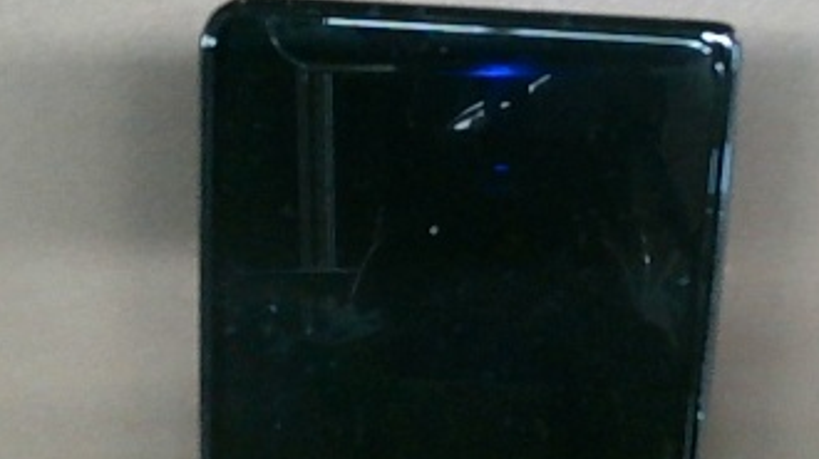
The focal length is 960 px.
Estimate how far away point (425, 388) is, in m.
0.131
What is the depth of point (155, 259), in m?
0.147
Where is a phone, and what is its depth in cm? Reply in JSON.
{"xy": [457, 363], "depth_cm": 13.1}
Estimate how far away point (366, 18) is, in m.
0.123
